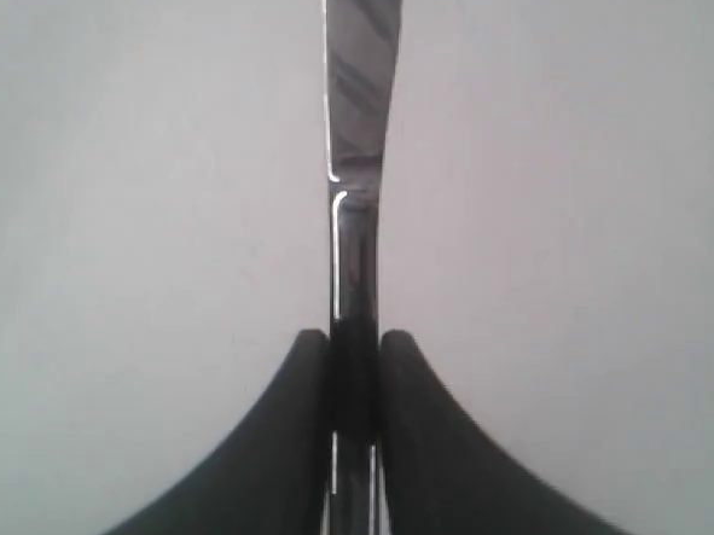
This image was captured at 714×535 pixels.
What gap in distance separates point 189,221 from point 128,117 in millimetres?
51

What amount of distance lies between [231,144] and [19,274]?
10.5 cm

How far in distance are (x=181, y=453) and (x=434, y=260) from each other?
0.420ft

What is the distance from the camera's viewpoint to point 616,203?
0.761 ft

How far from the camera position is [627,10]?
23.2 centimetres

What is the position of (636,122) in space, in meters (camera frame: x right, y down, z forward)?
(0.108, -0.056, 0.232)

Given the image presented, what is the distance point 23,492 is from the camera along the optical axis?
0.813 feet

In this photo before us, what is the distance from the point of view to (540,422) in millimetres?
232

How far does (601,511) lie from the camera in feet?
0.753

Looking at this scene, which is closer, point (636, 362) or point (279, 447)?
point (279, 447)

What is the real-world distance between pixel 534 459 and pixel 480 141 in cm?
12.5

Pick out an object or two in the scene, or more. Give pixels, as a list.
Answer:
- steel knife (359, 106)

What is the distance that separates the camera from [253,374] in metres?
0.243

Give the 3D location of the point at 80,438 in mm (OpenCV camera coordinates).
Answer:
(-113, 70, 247)

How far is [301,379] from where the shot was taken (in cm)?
9.3

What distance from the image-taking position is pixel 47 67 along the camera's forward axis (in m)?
0.252

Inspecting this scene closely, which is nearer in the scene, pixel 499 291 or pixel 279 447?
pixel 279 447
